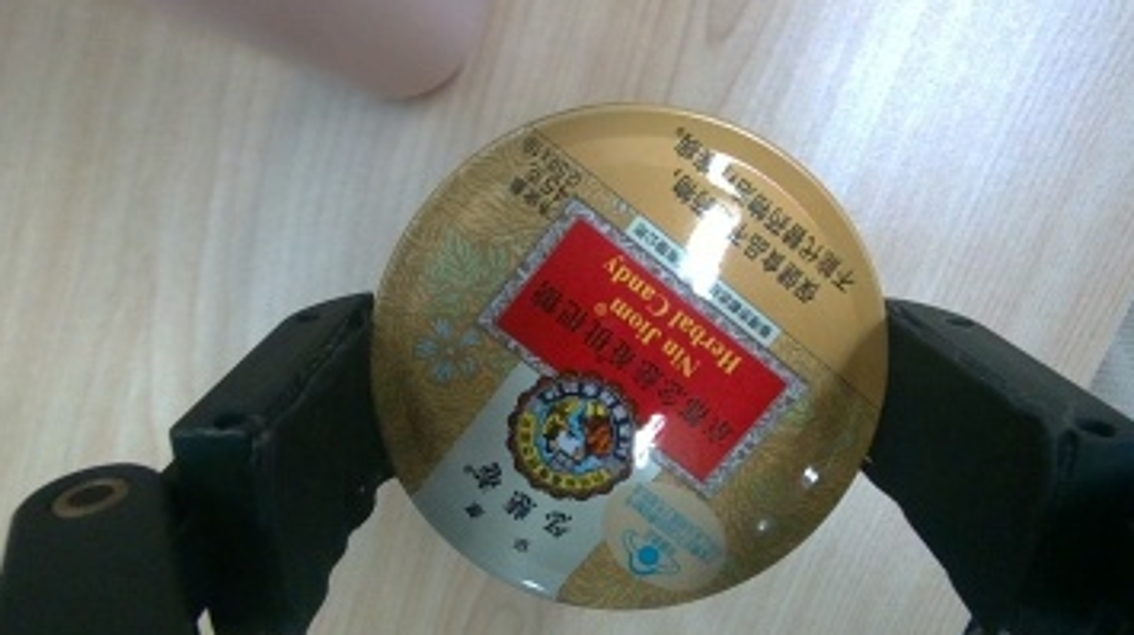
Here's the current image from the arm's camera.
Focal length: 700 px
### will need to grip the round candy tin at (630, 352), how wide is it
6.7 centimetres

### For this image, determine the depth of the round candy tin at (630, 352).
8.7 centimetres

